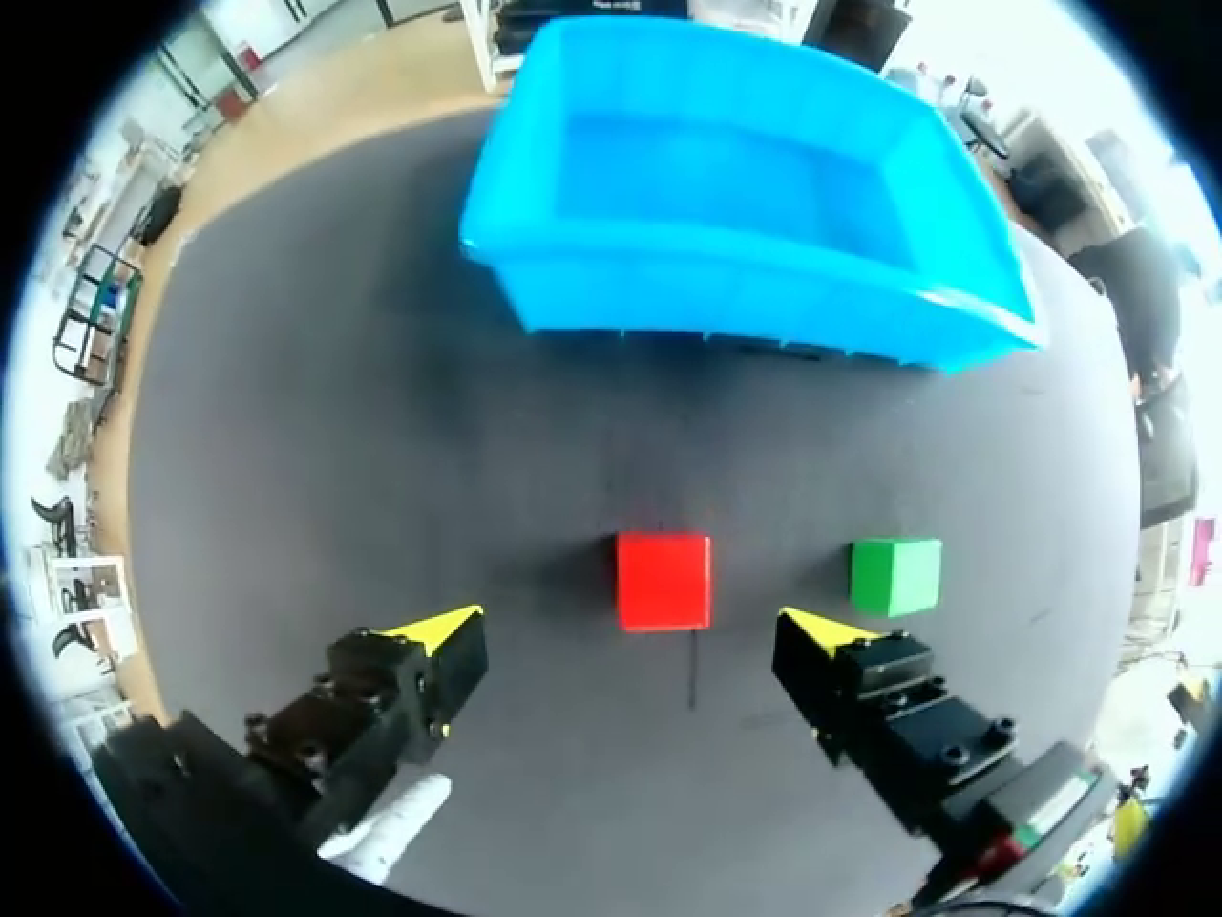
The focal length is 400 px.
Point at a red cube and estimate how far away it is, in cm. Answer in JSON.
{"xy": [665, 581], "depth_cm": 11.9}
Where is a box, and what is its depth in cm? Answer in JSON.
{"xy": [745, 308], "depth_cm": 12.6}
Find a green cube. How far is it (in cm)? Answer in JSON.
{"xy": [898, 577], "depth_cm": 12.4}
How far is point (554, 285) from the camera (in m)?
0.12
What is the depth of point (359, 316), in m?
0.15
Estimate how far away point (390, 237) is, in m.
0.16
